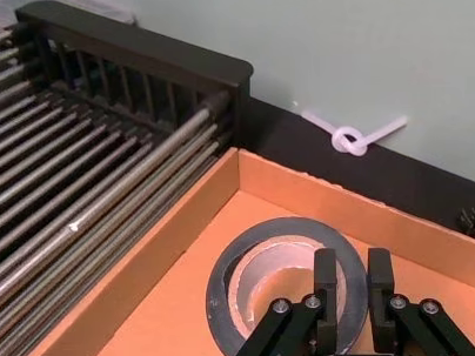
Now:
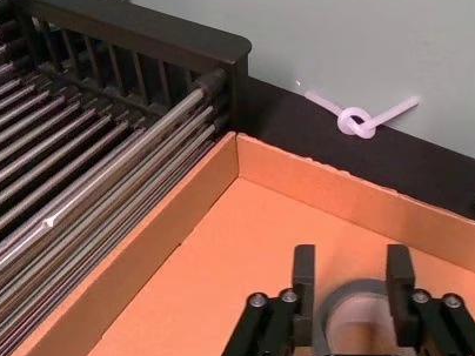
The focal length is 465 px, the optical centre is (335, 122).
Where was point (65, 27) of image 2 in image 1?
[79, 49]
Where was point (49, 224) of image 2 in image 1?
[73, 229]
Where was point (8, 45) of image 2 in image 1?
[26, 64]
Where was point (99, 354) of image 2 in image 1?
[111, 350]
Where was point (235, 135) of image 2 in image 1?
[237, 151]
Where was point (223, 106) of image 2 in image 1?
[227, 124]
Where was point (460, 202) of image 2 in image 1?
[444, 215]
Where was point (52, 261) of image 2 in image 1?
[73, 262]
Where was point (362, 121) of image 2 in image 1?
[355, 139]
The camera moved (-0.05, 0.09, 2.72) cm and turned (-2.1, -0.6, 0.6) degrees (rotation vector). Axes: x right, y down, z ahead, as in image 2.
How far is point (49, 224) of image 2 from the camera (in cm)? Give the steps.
Same point in image 1: (73, 229)
Lens distortion: small
With the camera's turn undone = (73, 229) rotated by (2.1, 0.6, -0.6) degrees = (82, 213)
Shift in x = 82 − 49 = 33 px
Pixels from centre = 82 − 335 = -253 px
Depth = (focal length × move right − pixels from centre × move ahead) / shift = (465 × (-0.05) − (-253) × 2.72) / 33 = (-23.25 − (-688.16)) / 33 = 664.91 / 33 = 20.1 cm
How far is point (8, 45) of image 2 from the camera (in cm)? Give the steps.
Same point in image 1: (26, 64)
Lens distortion: small
With the camera's turn undone = (26, 64) rotated by (2.1, 0.6, -0.6) degrees = (31, 50)
Shift in x = 31 − 8 = 23 px
Pixels from centre = 31 − 335 = -304 px
Depth = (focal length × move right − pixels from centre × move ahead) / shift = (465 × (-0.05) − (-304) × 2.72) / 23 = (-23.25 − (-826.88)) / 23 = 803.63 / 23 = 34.9 cm
